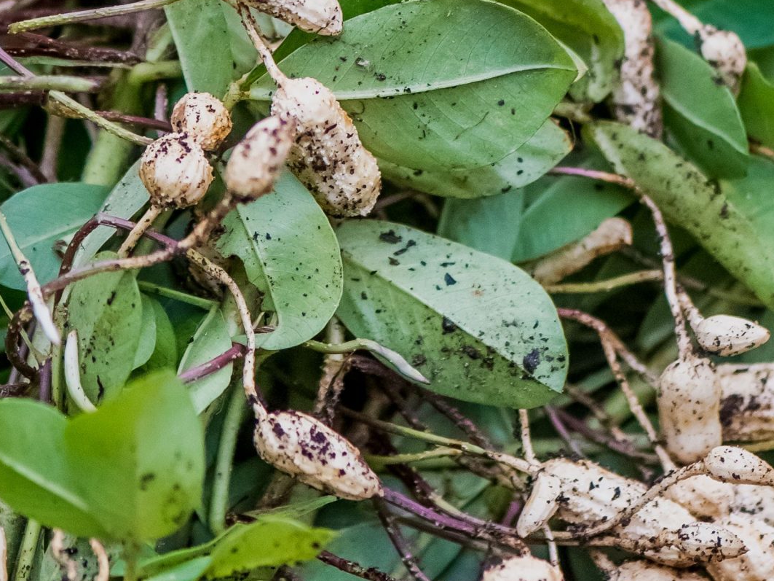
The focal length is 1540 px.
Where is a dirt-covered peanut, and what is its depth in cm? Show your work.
Location: (607, 501)
Opposite edges: (531, 488), (741, 552)
Size in the image = √((741 − 531)² + (552 − 488)²) = 220 px
Real size ≈ 4.1 cm
Depth = focal length × real size / size in the image = 1540 × 4.1 / 220 = 28.7 cm
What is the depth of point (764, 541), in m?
0.289
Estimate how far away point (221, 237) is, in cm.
28.7
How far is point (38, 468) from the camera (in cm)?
23.7
